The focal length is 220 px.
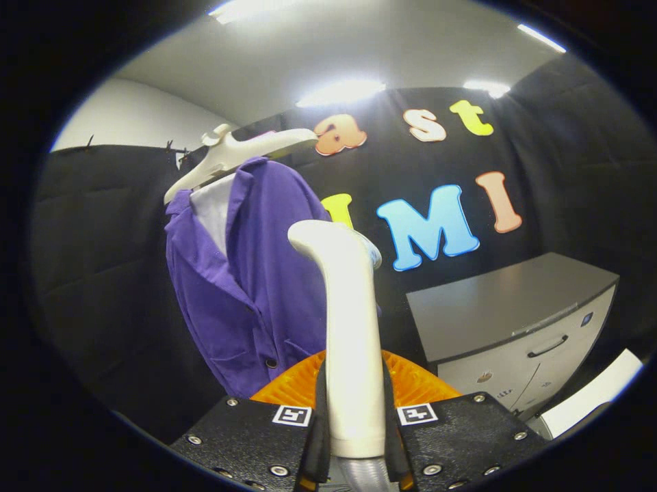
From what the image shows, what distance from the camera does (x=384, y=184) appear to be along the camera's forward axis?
2.589ft

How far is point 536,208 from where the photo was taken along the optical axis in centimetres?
63.3

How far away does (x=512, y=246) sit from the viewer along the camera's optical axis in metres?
0.676

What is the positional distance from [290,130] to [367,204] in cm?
49.6

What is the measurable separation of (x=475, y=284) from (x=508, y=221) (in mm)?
467

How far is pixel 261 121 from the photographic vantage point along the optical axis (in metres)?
0.896

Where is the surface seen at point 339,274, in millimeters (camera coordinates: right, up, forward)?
(6, -20, 134)

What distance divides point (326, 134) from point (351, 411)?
989 millimetres

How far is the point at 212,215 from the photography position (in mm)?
375

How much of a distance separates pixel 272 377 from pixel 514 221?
3.264 ft

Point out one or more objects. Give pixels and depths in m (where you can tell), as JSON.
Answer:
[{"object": "white hanger", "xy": [237, 154]}, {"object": "purple shirt", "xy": [250, 273], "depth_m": 0.330}, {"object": "steamer", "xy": [353, 342], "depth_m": 0.103}, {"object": "grey cabinet", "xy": [517, 321], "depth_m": 0.274}]

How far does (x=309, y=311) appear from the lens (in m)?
0.323

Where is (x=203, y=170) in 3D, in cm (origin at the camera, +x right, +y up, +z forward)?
(-26.4, 18.1, 39.1)

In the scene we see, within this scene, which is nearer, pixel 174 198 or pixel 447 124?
pixel 174 198

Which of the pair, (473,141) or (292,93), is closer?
(473,141)

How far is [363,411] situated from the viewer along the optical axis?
2.74 inches

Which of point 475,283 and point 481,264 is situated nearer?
point 475,283

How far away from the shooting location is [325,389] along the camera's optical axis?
0.084 m
